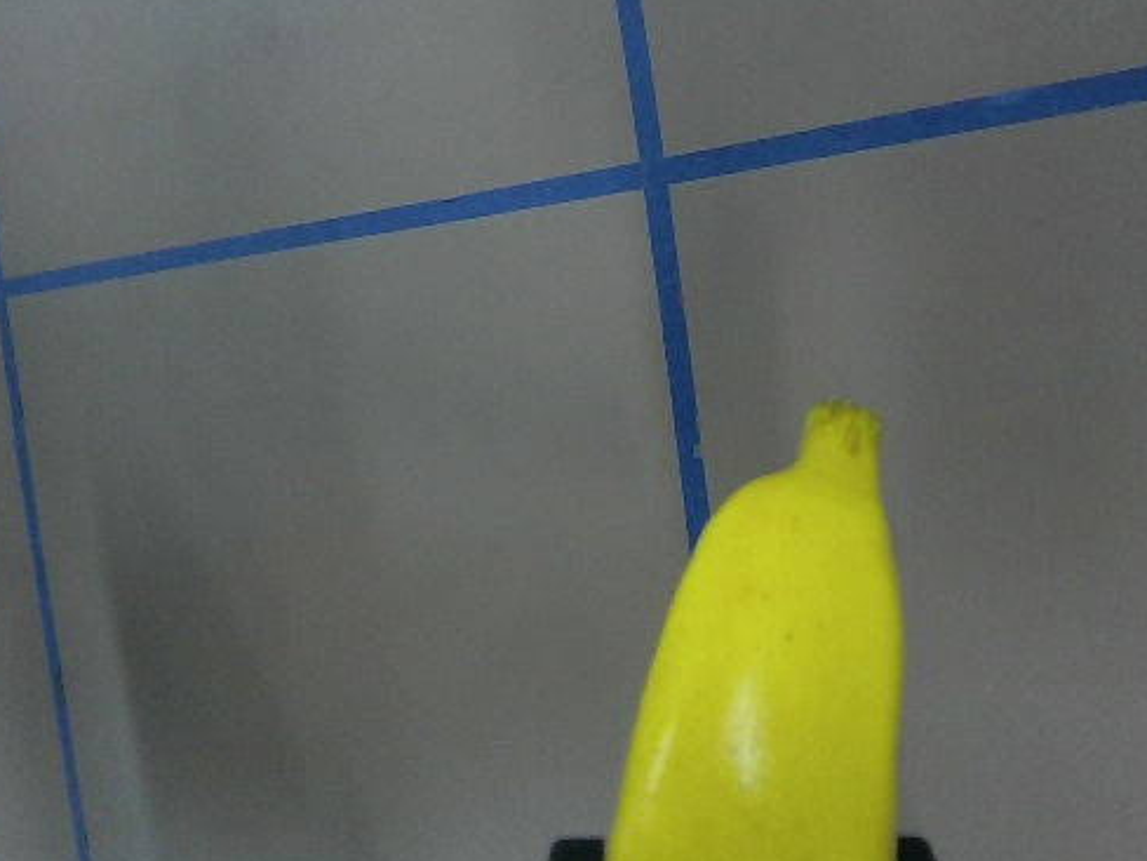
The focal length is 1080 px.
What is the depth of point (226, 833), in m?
0.539
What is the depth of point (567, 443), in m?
0.426
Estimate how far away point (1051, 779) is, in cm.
35.2
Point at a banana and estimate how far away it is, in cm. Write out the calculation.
Position in the image: (767, 730)
Edges: (663, 634), (900, 644)
Span in the image = √((900 - 663)² + (644 - 634)²) = 237 px
Real span ≈ 3.4 cm
Depth = focal length · real span / span in the image = 1080 · 3.4 / 237 = 15.5 cm
